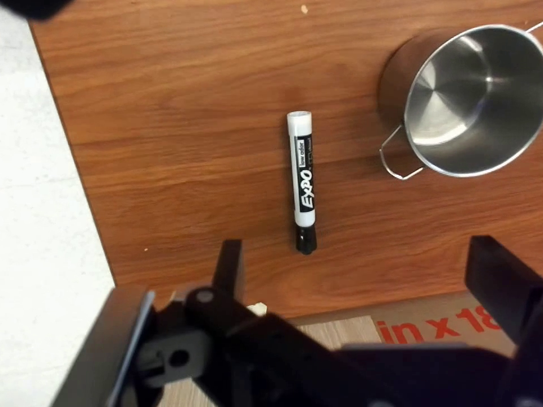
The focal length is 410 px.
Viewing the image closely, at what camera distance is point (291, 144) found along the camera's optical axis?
12.55 inches

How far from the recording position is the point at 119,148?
32.1 cm

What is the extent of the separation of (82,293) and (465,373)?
1352 mm

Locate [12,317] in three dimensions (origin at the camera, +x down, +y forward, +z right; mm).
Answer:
(343, 1274, -776)

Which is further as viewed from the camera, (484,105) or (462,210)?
(462,210)

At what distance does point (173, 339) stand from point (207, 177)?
237 mm

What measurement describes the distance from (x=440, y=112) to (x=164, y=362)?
30.2 centimetres

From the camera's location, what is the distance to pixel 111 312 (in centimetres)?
10.5

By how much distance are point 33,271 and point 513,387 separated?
1375mm

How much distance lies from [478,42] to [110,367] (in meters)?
0.304

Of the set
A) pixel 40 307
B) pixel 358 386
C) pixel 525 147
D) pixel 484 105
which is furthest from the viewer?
pixel 40 307

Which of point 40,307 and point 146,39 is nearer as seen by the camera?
point 146,39

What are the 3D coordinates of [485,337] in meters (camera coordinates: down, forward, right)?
(0.117, 0.355, 0.186)

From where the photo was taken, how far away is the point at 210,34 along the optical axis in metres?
0.302

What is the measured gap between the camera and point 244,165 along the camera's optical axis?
1.083ft

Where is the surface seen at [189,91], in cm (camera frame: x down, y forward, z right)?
(-8.4, 31.1, -6.1)

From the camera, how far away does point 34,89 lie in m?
1.033

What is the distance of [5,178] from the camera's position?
111.5 cm

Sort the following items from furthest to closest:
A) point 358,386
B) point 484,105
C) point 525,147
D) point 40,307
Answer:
1. point 40,307
2. point 484,105
3. point 525,147
4. point 358,386

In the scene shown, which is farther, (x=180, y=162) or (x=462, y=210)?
(x=462, y=210)

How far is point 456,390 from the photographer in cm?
7.8

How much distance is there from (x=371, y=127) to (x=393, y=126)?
0.088 feet

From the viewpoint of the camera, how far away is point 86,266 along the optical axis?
4.046ft
